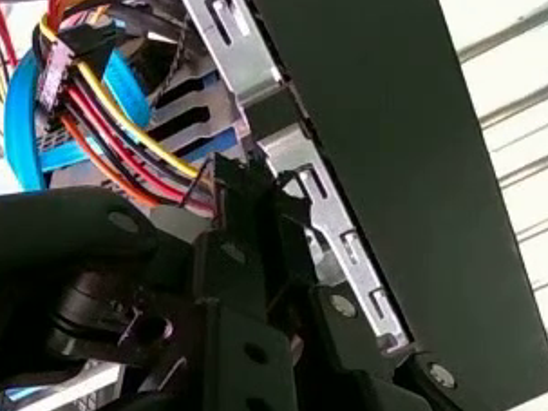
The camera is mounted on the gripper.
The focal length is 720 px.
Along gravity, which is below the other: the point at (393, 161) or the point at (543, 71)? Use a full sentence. Of the point at (393, 161) and the point at (543, 71), the point at (543, 71) is lower.
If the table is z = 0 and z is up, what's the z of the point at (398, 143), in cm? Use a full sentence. Relative to the table, the height of the point at (398, 143) is 16.8 cm.
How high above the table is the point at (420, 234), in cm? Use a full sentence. The point at (420, 234) is 16.8 cm above the table.
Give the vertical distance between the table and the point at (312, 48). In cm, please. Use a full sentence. The point at (312, 48) is 16.8 cm above the table.
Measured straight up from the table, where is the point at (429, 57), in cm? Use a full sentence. Measured up from the table, the point at (429, 57) is at 16.9 cm.
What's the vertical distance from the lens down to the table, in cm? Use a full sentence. The camera is 32.0 cm above the table.
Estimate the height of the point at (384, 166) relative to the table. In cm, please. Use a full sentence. Measured up from the table, the point at (384, 166) is at 16.8 cm.
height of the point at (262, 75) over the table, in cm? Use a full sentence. Relative to the table, the height of the point at (262, 75) is 16.3 cm.
